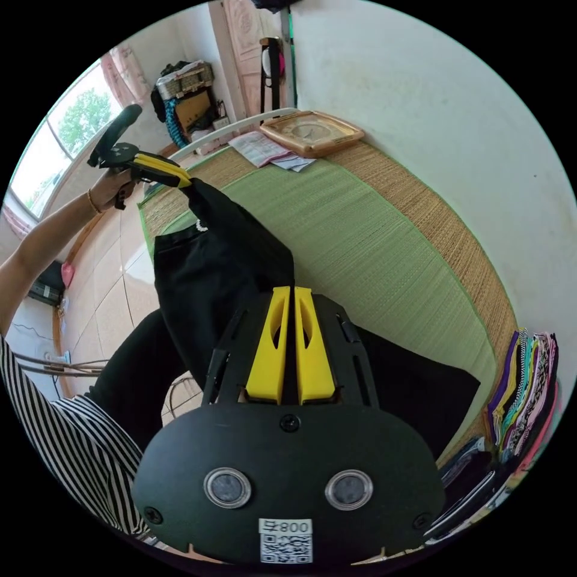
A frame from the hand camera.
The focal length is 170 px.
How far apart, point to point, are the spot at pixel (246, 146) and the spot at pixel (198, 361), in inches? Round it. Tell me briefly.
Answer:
40 inches or so.
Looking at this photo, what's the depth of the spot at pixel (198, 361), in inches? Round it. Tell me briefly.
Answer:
Looks like 16 inches.
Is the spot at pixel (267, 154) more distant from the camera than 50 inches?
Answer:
no
